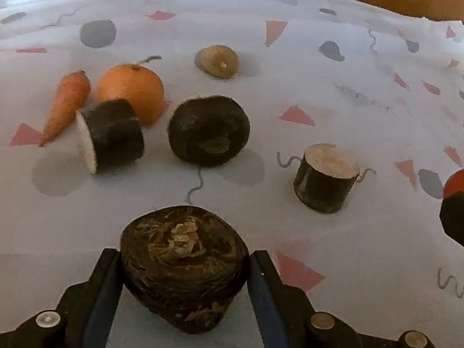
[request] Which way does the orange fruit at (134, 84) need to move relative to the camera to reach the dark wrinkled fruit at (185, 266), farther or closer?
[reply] Closer
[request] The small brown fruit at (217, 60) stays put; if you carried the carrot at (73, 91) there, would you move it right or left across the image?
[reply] Right
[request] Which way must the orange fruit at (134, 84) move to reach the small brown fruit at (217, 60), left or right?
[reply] Right
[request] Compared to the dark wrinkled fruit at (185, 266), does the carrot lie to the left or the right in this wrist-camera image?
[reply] Left
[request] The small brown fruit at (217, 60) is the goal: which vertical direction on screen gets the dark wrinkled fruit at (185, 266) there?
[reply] Up
